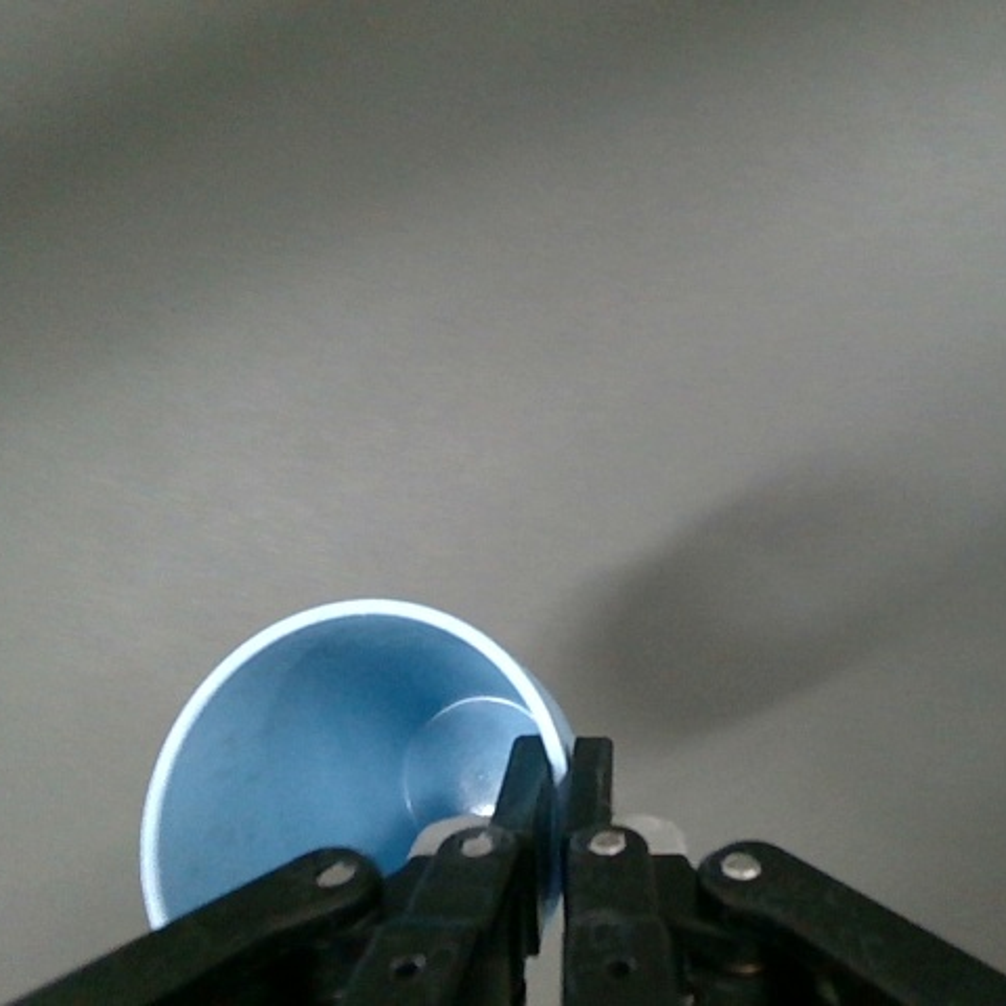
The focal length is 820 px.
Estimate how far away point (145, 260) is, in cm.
32.1
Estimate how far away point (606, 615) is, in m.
0.329
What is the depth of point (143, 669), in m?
0.328
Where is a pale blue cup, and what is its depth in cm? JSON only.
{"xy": [361, 724], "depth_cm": 18.9}
